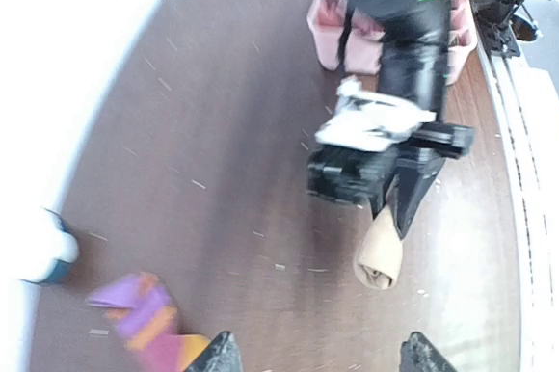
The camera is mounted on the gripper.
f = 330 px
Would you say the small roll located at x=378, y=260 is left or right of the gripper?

right

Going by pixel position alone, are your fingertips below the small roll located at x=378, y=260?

yes

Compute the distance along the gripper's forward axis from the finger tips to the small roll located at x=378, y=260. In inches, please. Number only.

5.2

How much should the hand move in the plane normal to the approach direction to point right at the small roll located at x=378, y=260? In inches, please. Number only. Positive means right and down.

[1.7, 2.7]

